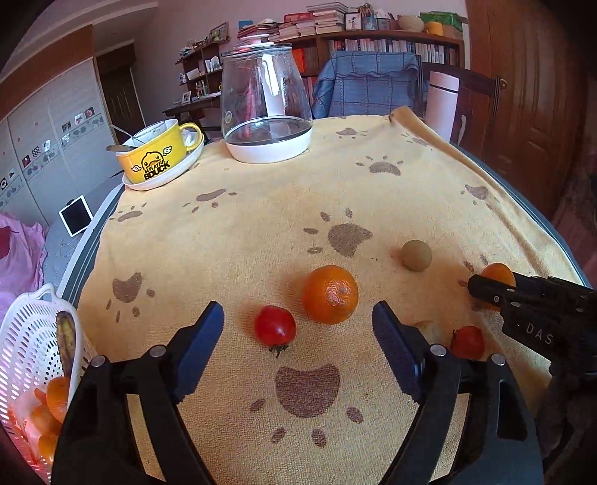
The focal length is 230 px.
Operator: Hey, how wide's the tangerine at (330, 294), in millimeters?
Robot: 38
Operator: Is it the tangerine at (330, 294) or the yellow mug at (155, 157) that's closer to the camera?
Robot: tangerine
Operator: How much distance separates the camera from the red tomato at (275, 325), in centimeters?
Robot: 13.7
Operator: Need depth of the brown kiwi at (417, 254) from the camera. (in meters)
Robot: 0.172
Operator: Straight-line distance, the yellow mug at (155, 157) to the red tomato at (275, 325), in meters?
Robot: 0.342
